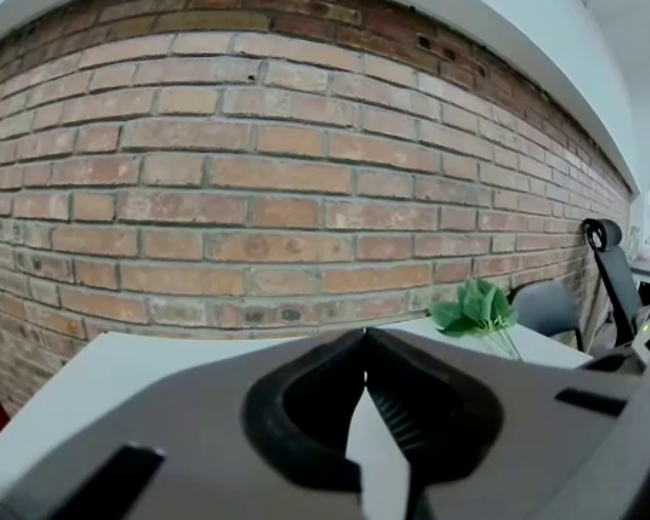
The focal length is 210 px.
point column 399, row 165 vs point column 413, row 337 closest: point column 413, row 337
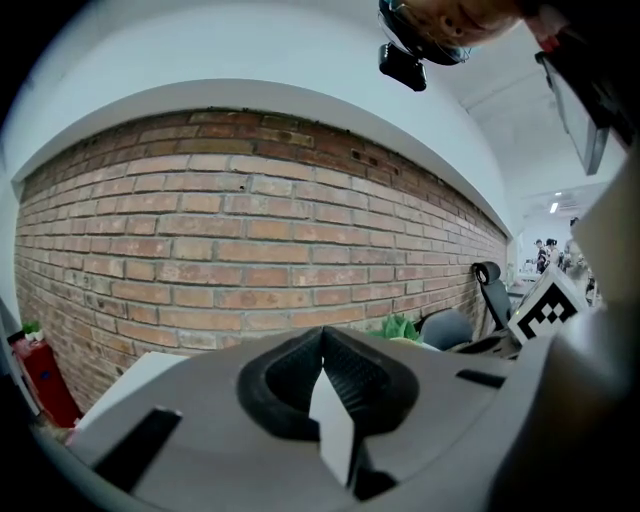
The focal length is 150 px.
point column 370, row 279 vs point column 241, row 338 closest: point column 241, row 338
